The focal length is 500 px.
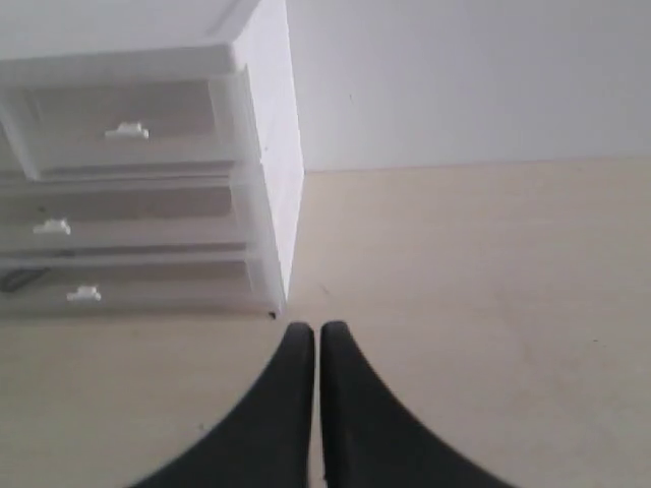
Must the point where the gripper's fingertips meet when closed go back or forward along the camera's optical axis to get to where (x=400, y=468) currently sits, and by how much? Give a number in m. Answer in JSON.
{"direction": "back", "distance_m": 0.058}

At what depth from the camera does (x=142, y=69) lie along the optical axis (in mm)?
328

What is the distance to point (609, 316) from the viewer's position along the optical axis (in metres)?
0.429

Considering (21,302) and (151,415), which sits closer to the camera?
(151,415)

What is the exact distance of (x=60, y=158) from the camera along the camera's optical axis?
0.382 meters

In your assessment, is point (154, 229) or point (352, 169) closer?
point (154, 229)

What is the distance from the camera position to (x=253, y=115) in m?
0.361

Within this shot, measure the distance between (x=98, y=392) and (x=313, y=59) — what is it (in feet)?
1.325

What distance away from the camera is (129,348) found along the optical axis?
17.60 inches

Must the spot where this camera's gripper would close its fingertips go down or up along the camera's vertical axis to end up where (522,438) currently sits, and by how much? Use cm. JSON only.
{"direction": "down", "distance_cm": 11.7}

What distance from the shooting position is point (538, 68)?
569 millimetres

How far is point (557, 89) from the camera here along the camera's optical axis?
0.582 meters

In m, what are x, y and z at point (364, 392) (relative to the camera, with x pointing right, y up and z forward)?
(0.007, -0.028, 0.084)

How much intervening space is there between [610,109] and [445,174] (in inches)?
7.91

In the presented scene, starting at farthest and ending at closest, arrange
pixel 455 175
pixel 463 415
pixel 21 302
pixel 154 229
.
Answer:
pixel 455 175 → pixel 21 302 → pixel 154 229 → pixel 463 415

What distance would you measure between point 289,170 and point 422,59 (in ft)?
0.663

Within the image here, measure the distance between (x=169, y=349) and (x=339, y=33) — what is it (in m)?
0.374

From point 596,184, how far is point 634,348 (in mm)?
247

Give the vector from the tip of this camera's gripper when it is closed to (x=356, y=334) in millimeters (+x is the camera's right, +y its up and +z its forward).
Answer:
(29, -66, 316)

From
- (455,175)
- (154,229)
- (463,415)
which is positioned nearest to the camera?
(463,415)

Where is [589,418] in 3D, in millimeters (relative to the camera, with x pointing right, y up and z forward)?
(187, -138, 356)

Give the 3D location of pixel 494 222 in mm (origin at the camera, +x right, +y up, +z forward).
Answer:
(186, 1, 548)

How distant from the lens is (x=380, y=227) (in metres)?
0.558

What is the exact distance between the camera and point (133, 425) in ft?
1.264

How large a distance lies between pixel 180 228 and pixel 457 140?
0.369 meters

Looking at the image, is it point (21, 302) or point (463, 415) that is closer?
point (463, 415)

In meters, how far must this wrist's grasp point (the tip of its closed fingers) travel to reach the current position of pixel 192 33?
0.288
